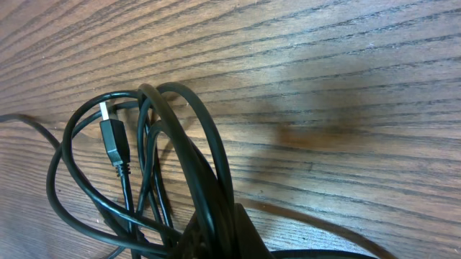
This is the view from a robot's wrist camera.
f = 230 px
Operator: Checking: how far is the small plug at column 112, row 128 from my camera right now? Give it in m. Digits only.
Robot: 0.145
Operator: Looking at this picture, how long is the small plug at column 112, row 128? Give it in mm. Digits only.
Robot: 50
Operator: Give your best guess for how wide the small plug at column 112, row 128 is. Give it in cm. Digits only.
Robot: 1.3
